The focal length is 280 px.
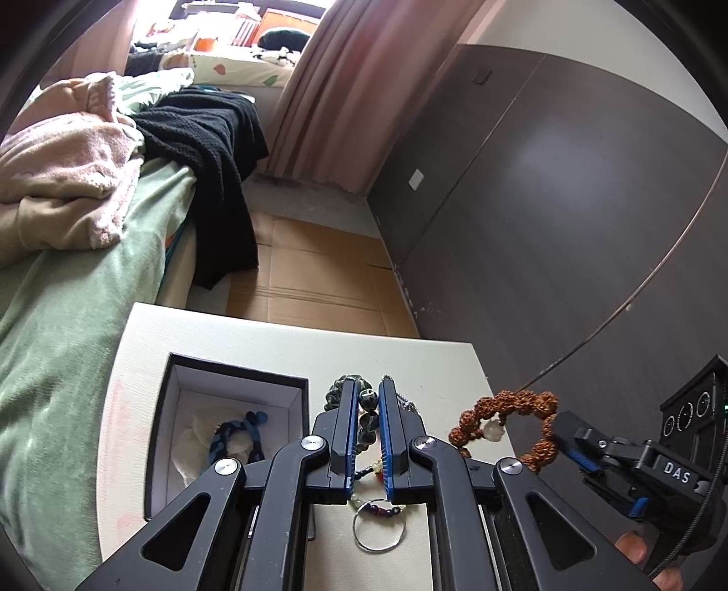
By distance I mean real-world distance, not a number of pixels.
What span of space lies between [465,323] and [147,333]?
82.9 centimetres

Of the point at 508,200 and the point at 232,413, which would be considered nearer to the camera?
the point at 232,413

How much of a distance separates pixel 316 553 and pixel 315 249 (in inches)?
42.64

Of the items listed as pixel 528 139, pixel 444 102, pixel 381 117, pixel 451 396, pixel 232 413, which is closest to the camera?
pixel 232 413

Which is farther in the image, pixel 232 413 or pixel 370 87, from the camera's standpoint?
pixel 370 87

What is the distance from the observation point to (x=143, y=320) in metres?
0.20

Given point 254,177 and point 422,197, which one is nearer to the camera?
point 422,197

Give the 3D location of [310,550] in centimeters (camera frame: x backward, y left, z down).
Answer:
(-15.4, 4.2, 17.9)

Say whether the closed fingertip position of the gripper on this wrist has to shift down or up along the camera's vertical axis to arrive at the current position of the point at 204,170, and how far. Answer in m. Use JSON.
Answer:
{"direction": "up", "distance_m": 0.328}

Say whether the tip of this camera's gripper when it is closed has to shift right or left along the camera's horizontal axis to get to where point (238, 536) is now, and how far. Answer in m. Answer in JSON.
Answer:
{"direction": "left", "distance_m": 0.033}

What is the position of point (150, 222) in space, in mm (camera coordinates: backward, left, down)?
(-290, 303, -131)

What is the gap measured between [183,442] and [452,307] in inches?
34.34

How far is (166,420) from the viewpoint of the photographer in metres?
0.15

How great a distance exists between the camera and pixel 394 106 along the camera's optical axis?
1112mm

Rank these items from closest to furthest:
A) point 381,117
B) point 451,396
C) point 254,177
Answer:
point 451,396 → point 381,117 → point 254,177

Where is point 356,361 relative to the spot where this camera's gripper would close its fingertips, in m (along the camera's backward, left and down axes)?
(-0.164, 0.011, 0.014)

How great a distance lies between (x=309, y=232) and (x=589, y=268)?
1064 millimetres

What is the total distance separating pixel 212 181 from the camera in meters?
0.48

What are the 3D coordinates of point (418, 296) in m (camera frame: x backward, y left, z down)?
(-1.083, -0.205, -0.076)

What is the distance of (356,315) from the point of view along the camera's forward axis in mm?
982

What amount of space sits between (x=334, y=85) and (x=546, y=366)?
1.41 m

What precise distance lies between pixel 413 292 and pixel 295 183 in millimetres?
920

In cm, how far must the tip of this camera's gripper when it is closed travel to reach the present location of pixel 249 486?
7.6

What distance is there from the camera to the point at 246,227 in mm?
720

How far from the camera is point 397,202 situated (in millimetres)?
1299

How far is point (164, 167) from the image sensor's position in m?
0.36

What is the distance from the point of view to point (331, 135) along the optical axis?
120.5 cm
